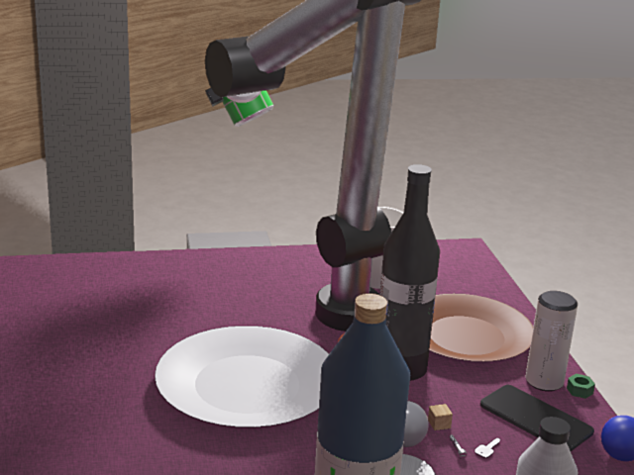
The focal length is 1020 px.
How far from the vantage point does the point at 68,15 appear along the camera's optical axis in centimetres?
292.8

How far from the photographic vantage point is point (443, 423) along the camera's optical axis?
4.309 feet

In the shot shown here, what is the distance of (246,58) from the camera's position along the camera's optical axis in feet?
4.51

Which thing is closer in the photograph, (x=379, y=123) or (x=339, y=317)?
(x=379, y=123)

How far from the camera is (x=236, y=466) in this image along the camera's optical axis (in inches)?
48.44

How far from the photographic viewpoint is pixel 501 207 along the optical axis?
4331mm

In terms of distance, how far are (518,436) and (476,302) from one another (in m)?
0.33

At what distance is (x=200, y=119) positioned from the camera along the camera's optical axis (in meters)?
5.18

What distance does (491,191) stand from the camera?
4487mm

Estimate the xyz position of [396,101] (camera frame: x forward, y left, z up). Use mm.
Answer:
(5609, -437, 747)

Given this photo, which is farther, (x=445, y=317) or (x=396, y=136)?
(x=396, y=136)

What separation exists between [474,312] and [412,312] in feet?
0.81

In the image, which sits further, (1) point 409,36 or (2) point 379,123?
(1) point 409,36

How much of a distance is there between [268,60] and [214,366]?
0.43m

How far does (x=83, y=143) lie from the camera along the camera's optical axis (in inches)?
122.01

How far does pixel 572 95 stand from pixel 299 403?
16.011ft

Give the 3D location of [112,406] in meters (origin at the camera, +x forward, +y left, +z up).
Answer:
(1.331, 0.266, -0.220)
